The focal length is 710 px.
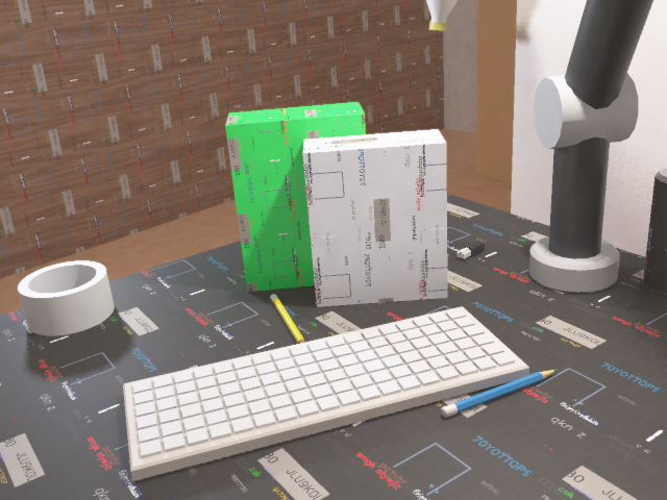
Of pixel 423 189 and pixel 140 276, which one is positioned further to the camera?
pixel 140 276

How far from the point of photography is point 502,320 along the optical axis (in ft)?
2.481

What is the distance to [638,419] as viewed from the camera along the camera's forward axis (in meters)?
0.590

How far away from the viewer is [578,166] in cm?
75.9

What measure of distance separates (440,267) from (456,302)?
0.045m

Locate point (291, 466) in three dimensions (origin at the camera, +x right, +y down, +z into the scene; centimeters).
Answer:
(-3.4, 17.3, 56.8)

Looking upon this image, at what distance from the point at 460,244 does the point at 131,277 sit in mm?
436

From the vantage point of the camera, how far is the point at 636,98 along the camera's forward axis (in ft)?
2.388

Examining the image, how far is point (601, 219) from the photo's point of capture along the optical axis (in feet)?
2.601

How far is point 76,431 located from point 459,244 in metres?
0.537

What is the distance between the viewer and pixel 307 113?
80.6 cm

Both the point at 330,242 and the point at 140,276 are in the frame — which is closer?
the point at 330,242

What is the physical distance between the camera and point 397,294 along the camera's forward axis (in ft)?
2.650

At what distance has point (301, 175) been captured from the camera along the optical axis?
0.809 meters

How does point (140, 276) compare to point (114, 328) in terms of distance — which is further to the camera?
point (140, 276)

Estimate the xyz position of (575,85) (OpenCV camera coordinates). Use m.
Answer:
(0.245, -0.166, 0.718)

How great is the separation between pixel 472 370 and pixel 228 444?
22.7cm
